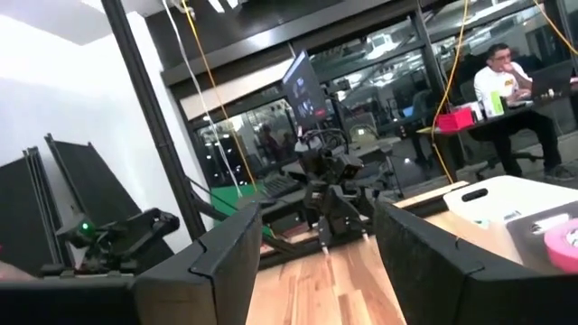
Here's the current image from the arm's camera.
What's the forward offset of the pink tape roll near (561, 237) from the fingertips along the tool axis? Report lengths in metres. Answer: 0.205 metres
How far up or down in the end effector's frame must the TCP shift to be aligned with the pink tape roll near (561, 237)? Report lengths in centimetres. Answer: down 15.4 centimetres
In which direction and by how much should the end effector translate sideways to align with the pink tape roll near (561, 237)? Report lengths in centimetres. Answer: right 31.6 centimetres
